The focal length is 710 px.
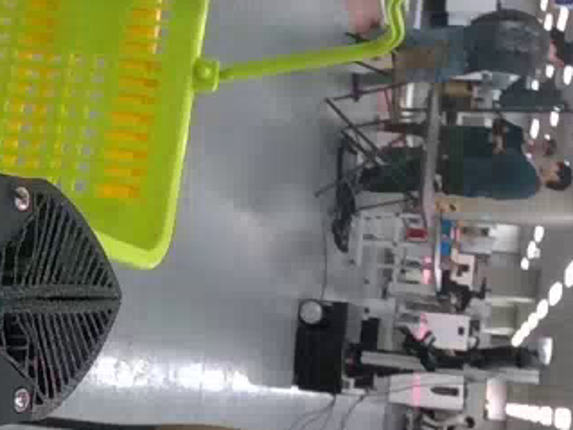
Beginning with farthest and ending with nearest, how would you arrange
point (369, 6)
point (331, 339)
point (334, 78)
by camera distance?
point (369, 6), point (334, 78), point (331, 339)

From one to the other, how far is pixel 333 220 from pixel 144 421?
300.7 cm

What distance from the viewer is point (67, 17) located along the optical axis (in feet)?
1.66

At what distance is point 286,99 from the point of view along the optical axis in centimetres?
402.9

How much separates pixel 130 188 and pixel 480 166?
5191 millimetres

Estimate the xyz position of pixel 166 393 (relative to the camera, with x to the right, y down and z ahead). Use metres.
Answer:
(-0.456, 0.677, 2.661)

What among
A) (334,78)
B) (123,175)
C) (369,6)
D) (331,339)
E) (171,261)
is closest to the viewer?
(123,175)

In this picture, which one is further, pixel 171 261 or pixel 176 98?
pixel 171 261

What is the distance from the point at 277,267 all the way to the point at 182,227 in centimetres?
133.8

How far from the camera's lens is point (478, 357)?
14.128ft

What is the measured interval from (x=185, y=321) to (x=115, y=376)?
1.812ft

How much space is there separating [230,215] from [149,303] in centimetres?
83.2

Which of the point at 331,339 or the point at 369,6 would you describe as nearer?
the point at 331,339

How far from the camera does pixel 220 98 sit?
3.08m

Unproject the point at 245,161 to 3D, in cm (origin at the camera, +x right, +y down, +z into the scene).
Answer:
(-19.2, -24.8, 340.8)

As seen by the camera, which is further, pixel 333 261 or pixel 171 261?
pixel 333 261

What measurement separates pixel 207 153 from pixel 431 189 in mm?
2283

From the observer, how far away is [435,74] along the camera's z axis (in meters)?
5.19

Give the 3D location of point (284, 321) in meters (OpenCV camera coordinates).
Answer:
(-0.010, 0.636, 4.200)

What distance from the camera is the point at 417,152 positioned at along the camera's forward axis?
554.1 cm

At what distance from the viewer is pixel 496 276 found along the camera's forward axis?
25.408 feet

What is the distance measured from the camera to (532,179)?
529.7 centimetres

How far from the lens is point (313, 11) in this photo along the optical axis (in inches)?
178.19
